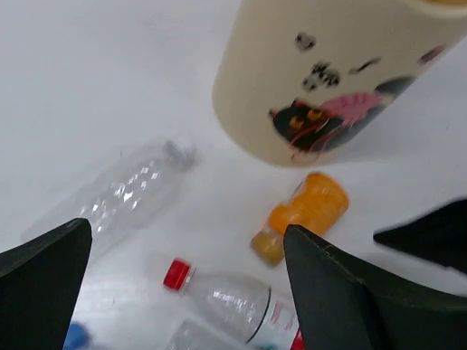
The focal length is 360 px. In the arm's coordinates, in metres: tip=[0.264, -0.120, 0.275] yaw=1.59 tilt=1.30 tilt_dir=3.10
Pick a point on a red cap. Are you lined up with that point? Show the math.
Red cap: at (175, 279)
Where the gripper would land if it went straight down: (148, 300)
Error right in the image ≈ 0.024 m
Error up in the image ≈ 0.017 m
Image right, in the arm's axes = (cos(yaw), sin(yaw)) = (cos(1.59), sin(1.59)) = (-0.019, 1.000)
Image up, in the arm's axes = (-sin(yaw), cos(yaw)) = (-1.000, -0.019)
Move = error right × image right + error up × image up = 0.024 × (-0.019, 1.000) + 0.017 × (-1.000, -0.019) = (-0.017, 0.024) m
Target = tip + move = (0.264, -0.120) + (-0.017, 0.024) = (0.247, -0.096) m
Length of the move = √((-0.017)² + 0.024²) = 0.029 m
Lined up (within 0.02 m)? 0.029 ≥ 0.02, so no
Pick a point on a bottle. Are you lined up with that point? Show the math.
Bottle: at (239, 304)
Where the gripper would land if it went straight down: (148, 300)
Error right in the image ≈ 0.088 m
Error up in the image ≈ -0.008 m
Image right, in the arm's axes = (cos(yaw), sin(yaw)) = (cos(1.59), sin(1.59)) = (-0.019, 1.000)
Image up, in the arm's axes = (-sin(yaw), cos(yaw)) = (-1.000, -0.019)
Move = error right × image right + error up × image up = 0.088 × (-0.019, 1.000) + (-0.008) × (-1.000, -0.019) = (0.006, 0.088) m
Target = tip + move = (0.264, -0.120) + (0.006, 0.088) = (0.270, -0.032) m
Length of the move = √(0.006² + 0.088²) = 0.088 m
Lined up (within 0.02 m)? 0.088 ≥ 0.02, so no
